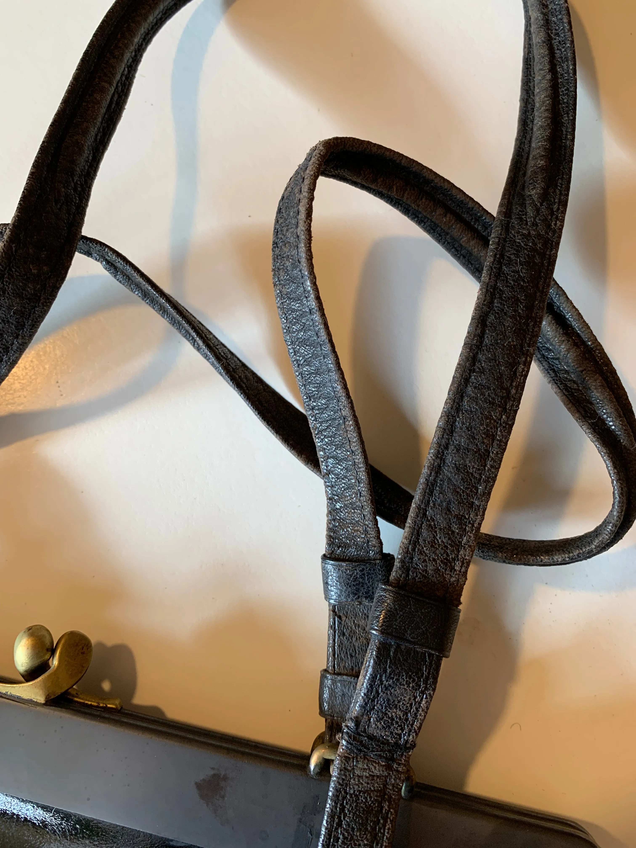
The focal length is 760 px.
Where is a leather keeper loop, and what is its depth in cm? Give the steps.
Pixel: (413, 621)
Edges: (372, 607), (454, 634)
Apparent size = √((454 − 372)² + (634 − 607)²) = 86 px
Real size ≈ 1.9 cm
Depth = focal length × real size ÷ apparent size = 760 × 1.9 ÷ 86 = 16.8 cm
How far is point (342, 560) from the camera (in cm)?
18.0
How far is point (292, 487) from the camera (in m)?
0.202
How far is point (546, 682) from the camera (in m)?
0.193
